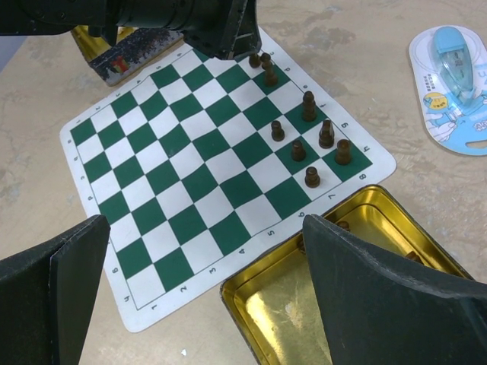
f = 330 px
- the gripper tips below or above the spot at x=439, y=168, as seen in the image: below
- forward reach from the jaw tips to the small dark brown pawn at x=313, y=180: 138 mm
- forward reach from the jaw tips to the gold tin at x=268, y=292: 40 mm
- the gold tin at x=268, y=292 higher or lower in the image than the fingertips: lower
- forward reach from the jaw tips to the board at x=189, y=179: 178 mm
